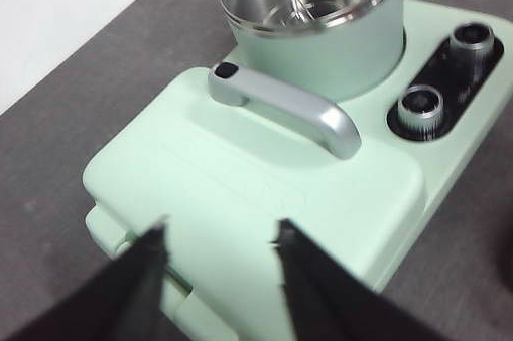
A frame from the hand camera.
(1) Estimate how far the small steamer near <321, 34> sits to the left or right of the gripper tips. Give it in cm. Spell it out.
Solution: right by eight centimetres
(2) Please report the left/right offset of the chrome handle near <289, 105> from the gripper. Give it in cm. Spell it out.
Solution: right by five centimetres
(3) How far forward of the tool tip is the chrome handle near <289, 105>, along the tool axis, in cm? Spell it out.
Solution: twenty-one centimetres
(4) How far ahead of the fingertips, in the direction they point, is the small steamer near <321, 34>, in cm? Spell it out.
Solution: twenty-four centimetres
